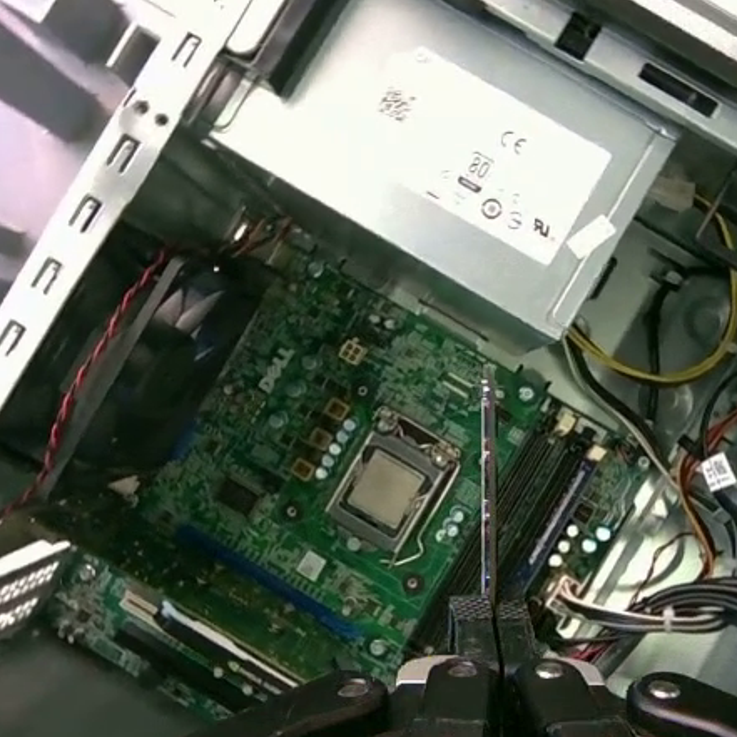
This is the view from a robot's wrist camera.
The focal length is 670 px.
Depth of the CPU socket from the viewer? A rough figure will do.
Somewhere near 35 cm.
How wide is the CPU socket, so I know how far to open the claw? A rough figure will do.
Just about 5 cm.
